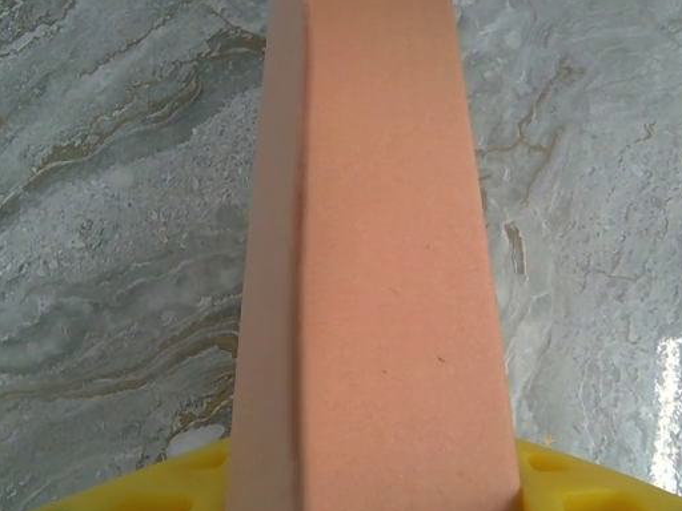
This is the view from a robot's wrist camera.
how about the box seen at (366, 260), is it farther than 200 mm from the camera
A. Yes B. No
B
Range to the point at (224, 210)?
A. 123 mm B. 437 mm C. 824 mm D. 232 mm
D
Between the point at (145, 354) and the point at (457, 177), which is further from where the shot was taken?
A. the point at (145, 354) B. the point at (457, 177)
A
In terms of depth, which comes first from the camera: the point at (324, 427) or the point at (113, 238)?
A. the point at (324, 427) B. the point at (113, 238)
A
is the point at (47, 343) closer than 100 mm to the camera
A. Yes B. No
B
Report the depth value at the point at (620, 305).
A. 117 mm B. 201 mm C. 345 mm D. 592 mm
B
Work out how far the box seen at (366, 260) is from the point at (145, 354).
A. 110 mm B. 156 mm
B
